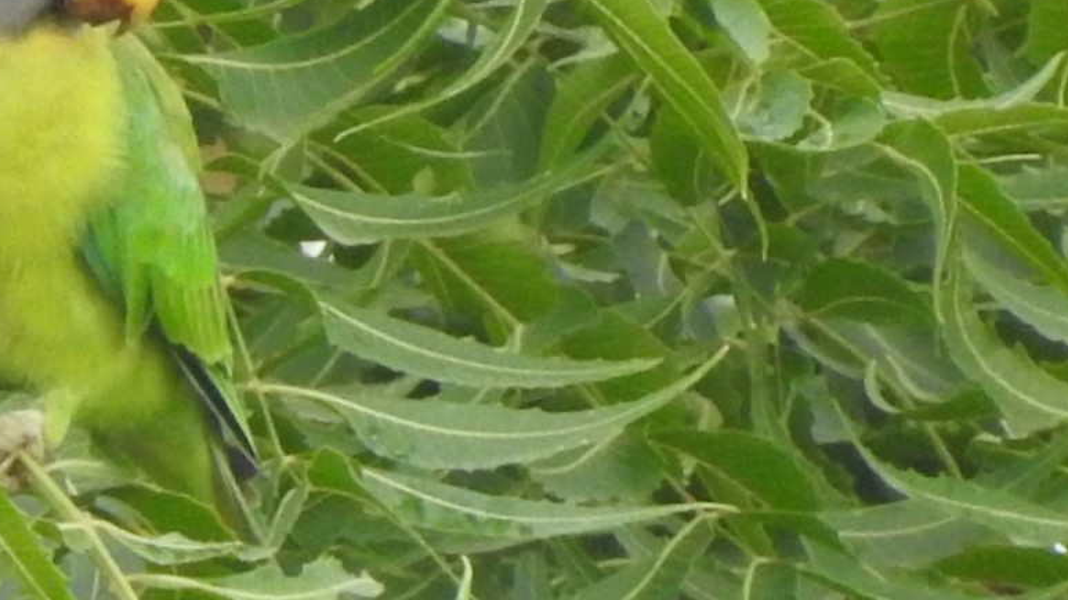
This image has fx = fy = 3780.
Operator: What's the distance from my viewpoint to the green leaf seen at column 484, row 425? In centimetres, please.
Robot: 67.2 cm
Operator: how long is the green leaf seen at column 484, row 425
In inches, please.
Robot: 3.0 in
